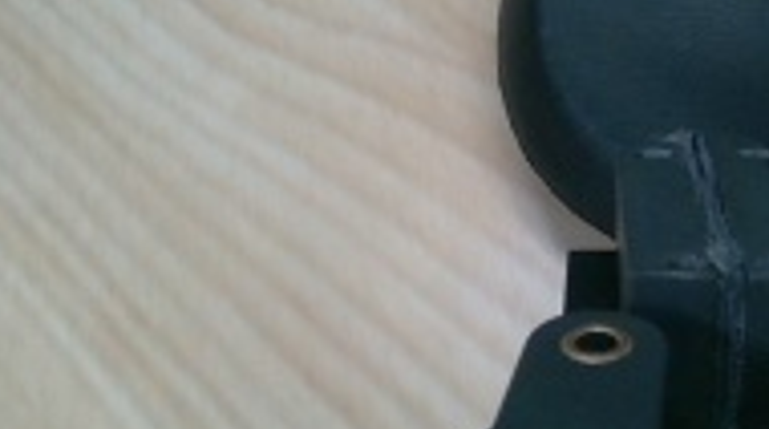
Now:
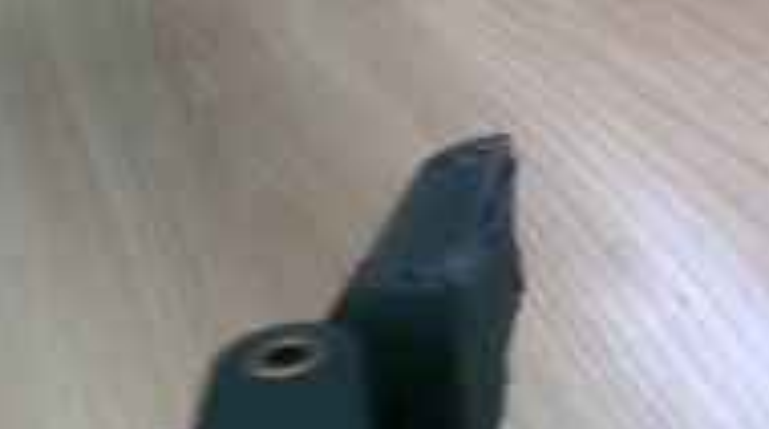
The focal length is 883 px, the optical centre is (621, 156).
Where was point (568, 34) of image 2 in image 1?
[379, 72]
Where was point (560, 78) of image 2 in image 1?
[381, 183]
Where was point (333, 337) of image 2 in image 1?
on the gripper
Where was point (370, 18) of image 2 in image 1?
out of view
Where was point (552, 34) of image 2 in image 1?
[346, 76]
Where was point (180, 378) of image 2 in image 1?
out of view
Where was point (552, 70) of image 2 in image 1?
[361, 166]
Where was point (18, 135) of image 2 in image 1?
out of view
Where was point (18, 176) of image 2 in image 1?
out of view
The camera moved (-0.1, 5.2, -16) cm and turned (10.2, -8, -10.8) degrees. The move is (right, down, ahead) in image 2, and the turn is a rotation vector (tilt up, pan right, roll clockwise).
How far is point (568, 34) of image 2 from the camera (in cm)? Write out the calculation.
Match in image 1: (379, 72)
Lens distortion: small
With the camera's turn undone = (379, 72) rotated by (-10.2, 8, 10.8) degrees = (513, 198)
Shift in y = 198 − 34 = 164 px
Pixels from centre = 198 − 156 = 42 px
Depth = (focal length × move down − pixels from centre × move ahead) / shift = (883 × 5.2 − 42 × (-16)) / 164 = (4591.6 − (-672)) / 164 = 5263.6 / 164 = 32.1 cm
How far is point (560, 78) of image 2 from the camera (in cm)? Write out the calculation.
Match in image 1: (381, 183)
Lens distortion: small
With the camera's turn undone = (381, 183) rotated by (-10.2, 8, 10.8) degrees = (491, 305)
Shift in y = 305 − 78 = 227 px
Pixels from centre = 305 − 156 = 149 px
Depth = (focal length × move down − pixels from centre × move ahead) / shift = (883 × 5.2 − 149 × (-16)) / 227 = (4591.6 − (-2384)) / 227 = 6975.6 / 227 = 30.7 cm
